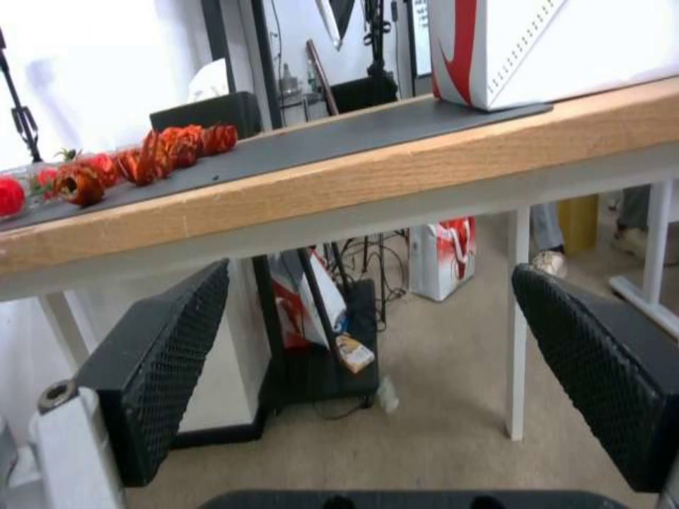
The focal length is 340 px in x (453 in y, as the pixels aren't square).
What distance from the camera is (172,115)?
2.543 ft

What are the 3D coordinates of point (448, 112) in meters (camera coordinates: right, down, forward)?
(0.109, -0.107, 0.346)

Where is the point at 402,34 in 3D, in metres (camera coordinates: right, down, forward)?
(0.444, -1.175, 2.432)

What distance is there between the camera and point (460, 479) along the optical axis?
924 millimetres

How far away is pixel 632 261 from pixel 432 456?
1.277 m

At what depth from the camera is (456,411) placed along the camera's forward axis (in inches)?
43.31

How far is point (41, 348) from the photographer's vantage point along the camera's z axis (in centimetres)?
104.8

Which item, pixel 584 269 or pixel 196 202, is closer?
pixel 196 202

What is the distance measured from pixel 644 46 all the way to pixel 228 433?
1254 millimetres

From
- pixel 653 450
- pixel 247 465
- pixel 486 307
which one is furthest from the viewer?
pixel 486 307

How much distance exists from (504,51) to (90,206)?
1.176 feet

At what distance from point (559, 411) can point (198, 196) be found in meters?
1.149

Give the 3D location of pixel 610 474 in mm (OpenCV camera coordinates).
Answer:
(676, 412, 853)

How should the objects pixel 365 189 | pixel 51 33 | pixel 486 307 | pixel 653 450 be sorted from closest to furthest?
pixel 653 450, pixel 365 189, pixel 51 33, pixel 486 307

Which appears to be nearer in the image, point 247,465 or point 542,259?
point 247,465

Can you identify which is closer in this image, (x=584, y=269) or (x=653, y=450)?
(x=653, y=450)

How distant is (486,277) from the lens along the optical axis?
1689 millimetres

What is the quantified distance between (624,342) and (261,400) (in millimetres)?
1248

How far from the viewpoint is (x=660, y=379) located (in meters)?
0.072

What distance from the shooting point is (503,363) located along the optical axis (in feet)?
3.983

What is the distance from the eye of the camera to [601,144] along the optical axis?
21.1cm

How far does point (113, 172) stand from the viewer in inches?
13.23

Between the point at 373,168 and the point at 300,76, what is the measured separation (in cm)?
269.7
